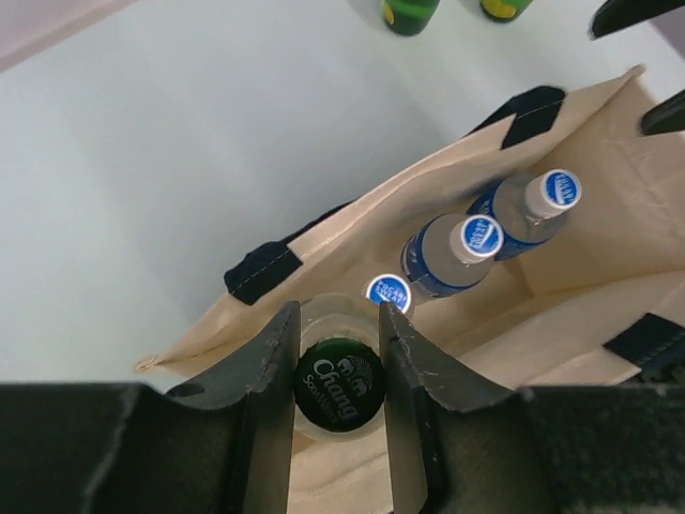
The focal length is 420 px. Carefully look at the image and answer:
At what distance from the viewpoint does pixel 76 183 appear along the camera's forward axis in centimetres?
46.4

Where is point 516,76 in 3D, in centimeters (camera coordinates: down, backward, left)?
(-24.0, -54.3, -22.3)

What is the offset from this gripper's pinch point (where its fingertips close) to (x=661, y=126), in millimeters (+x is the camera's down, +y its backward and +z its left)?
(-74, -26, -136)

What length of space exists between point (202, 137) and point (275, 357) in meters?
0.452

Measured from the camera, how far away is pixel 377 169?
0.501 meters

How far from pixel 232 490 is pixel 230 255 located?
41.9cm

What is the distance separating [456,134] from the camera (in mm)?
519

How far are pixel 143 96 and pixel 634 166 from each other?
0.499 meters

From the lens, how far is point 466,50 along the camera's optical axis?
54.3 centimetres

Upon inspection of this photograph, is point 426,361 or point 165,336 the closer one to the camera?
point 426,361

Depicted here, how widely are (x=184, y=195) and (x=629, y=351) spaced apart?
0.437m

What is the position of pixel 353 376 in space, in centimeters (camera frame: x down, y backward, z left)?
(3.2, -11.6, -0.2)

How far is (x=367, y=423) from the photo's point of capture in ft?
0.389

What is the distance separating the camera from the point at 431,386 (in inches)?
2.94

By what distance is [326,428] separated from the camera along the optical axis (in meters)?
0.114

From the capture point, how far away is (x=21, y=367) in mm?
424

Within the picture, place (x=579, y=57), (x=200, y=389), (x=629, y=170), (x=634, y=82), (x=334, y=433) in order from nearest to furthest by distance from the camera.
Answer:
(x=200, y=389), (x=334, y=433), (x=634, y=82), (x=629, y=170), (x=579, y=57)

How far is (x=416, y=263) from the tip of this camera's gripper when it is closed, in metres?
0.193

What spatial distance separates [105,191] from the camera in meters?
0.465

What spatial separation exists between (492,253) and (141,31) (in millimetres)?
497

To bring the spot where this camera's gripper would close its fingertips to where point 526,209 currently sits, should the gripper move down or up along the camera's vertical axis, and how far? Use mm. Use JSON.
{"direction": "up", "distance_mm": 56}

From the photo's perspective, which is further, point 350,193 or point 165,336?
point 350,193

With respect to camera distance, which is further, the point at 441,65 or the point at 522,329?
the point at 441,65

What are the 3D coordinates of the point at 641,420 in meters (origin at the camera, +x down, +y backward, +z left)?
(0.012, -0.032, -0.023)

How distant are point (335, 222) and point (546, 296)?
0.318m

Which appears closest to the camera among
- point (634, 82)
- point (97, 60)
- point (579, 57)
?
point (634, 82)

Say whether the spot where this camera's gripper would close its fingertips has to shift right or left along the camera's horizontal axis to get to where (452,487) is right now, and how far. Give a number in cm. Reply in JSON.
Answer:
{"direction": "right", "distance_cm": 1.7}
